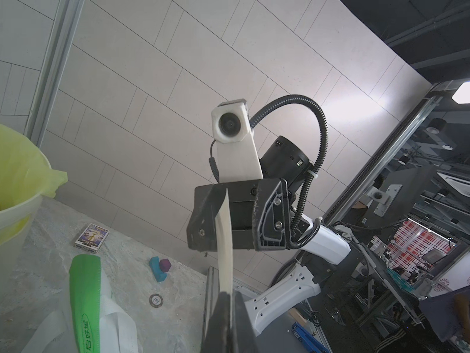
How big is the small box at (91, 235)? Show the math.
Physical size ≈ 8.1 cm
Edges: (84, 249), (98, 226)
Size in the image = sqrt((98 - 84)^2 + (249 - 226)^2) = 27 px
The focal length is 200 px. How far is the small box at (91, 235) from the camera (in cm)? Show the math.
Depth = focal length * physical size / size in the image = 200 * 8.1 / 27 = 60.0 cm
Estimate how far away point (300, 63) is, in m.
0.596
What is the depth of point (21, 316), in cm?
37.6
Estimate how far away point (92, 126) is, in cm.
62.9
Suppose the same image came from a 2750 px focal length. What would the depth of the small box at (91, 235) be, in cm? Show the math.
Depth = focal length * physical size / size in the image = 2750 * 8.1 / 27 = 825.0 cm
